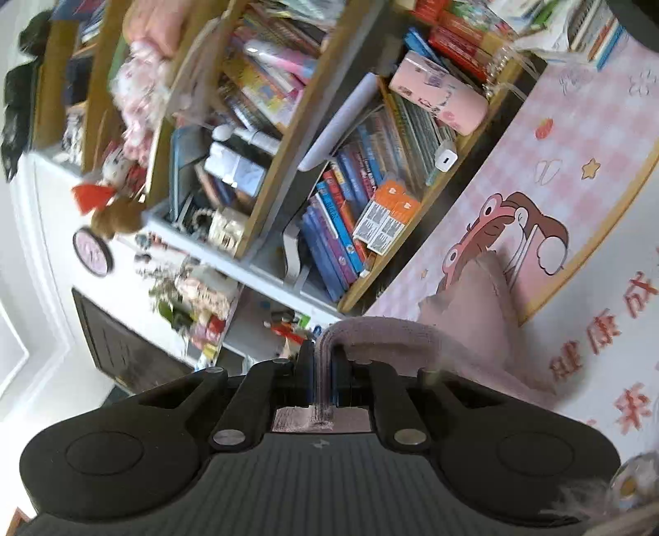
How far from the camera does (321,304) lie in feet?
2.538

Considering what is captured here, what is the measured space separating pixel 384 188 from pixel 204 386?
54.6 cm

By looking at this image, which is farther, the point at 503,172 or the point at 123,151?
the point at 123,151

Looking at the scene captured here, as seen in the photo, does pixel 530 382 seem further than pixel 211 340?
No

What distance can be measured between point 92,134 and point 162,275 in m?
0.548

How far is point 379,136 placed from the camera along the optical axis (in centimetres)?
55.2

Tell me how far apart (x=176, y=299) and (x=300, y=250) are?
2.886 ft

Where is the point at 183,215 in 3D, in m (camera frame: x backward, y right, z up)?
(-0.688, -0.326, 0.142)

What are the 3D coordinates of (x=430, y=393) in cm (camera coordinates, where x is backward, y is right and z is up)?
(-7.2, 2.9, -3.1)

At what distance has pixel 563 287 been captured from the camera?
7.67 inches

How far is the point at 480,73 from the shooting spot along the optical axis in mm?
418

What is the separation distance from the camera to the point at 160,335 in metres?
1.547

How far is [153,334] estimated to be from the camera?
1561mm

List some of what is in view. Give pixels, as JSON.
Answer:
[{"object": "pink hem", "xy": [449, 341]}]

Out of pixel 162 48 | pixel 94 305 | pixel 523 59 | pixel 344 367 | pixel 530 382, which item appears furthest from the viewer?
pixel 94 305

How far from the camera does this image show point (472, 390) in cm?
6.9

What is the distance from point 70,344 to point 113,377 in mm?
464

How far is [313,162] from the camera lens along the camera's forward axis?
1.701ft
